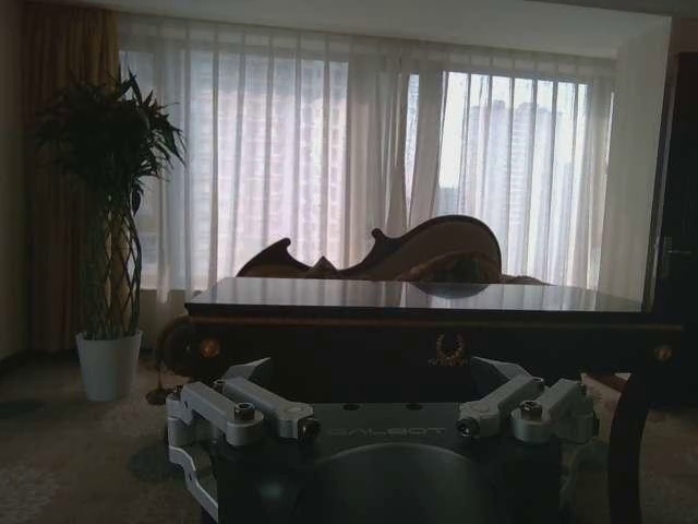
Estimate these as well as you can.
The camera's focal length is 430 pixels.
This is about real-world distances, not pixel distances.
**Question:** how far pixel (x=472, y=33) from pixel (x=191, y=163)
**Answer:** Roughly 207.5 cm.

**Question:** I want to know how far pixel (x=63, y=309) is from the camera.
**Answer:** I'd estimate 281.8 cm.

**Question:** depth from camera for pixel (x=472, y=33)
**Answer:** Its depth is about 276.5 cm.

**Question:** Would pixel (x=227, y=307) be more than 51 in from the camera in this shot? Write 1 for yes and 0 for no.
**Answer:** 0

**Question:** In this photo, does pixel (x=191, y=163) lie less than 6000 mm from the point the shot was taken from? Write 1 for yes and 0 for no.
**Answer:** 1

